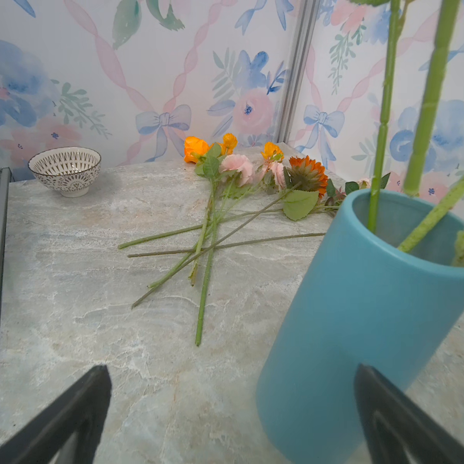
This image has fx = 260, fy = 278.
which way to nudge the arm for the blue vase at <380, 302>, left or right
right
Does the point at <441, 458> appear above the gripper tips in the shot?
no
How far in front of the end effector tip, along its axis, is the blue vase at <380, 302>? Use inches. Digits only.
1.4
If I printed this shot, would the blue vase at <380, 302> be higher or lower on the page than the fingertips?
higher
